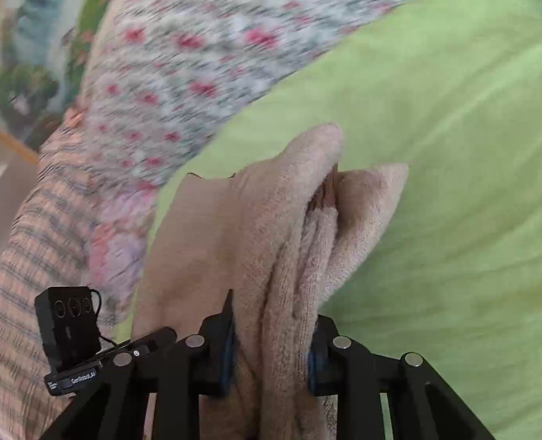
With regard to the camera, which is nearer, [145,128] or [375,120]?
[375,120]

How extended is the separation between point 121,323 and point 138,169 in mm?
463

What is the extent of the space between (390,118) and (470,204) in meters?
0.12

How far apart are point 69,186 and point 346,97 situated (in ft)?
2.77

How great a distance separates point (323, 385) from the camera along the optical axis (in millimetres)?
65

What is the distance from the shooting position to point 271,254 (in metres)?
0.11

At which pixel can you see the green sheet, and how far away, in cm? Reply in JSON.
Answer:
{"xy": [466, 195], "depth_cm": 12.5}

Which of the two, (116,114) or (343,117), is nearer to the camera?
(343,117)

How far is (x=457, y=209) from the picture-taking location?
5.05 inches

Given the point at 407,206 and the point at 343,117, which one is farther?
the point at 343,117

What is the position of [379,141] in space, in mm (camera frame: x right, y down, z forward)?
(103, -77, 209)

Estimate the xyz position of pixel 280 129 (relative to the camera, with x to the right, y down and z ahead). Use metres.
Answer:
(0.013, -0.129, 0.329)

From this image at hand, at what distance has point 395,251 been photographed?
159 mm

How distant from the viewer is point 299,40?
290 mm

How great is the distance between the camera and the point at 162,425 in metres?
0.04

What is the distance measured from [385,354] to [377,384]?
87mm

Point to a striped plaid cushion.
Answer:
[20, 289]

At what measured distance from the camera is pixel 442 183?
0.473ft

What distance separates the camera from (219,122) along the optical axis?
0.45 m
